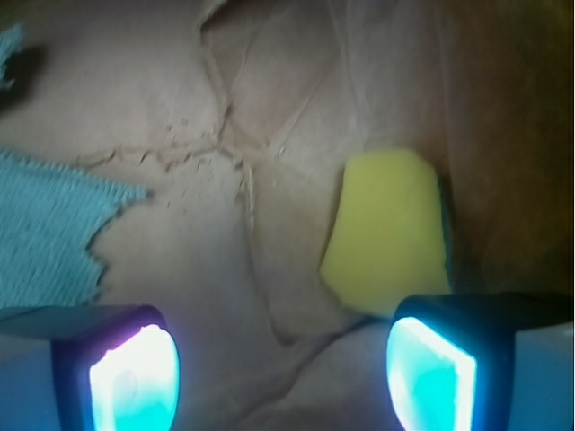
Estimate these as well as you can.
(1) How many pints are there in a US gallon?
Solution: There are 8 pints in a US gallon.
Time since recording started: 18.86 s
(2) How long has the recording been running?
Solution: 18.86 seconds
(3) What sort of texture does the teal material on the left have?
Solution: Ribbed, with fine ridges
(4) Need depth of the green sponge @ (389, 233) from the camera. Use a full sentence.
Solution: From the viewpoint of this photo, the green sponge @ (389, 233) is 98 mm away.
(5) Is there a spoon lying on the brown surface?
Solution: No, there is no spoon in view.
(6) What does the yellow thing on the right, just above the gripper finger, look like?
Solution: A sponge
